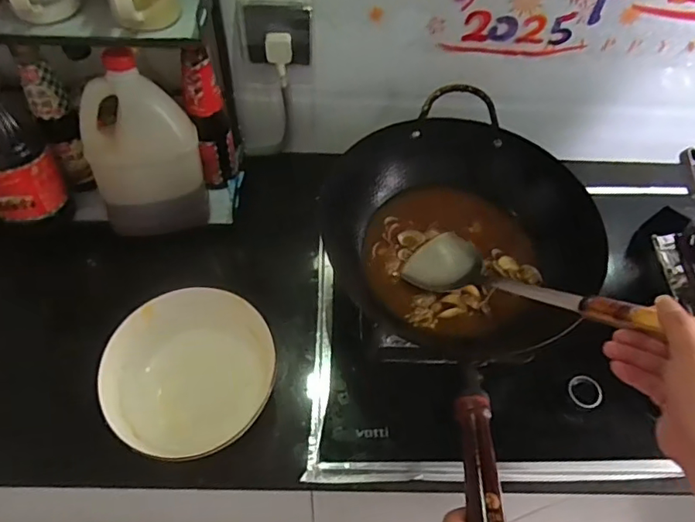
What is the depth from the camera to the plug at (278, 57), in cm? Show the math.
Edge pixels: (278, 32), (281, 87)
True size parallel to the image plane ≈ 7.6 cm
Apparent size = √((281 - 278)² + (87 - 32)²) = 55 px
Focal length ≈ 540 px
Depth = focal length · true size / apparent size = 540 · 7.6 / 55 = 74.6 cm
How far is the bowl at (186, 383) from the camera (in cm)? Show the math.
Edge pixels: (97, 371), (276, 370)
True size parallel to the image plane ≈ 21.4 cm
Apparent size = √((276 - 97)² + (371 - 370)²) = 179 px
Depth = focal length · true size / apparent size = 540 · 21.4 / 179 = 64.6 cm
